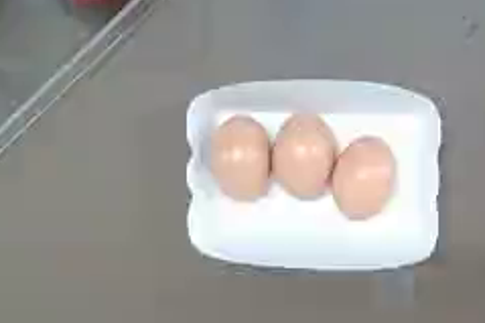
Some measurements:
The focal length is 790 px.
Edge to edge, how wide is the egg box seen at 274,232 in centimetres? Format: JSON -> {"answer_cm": 17.3}
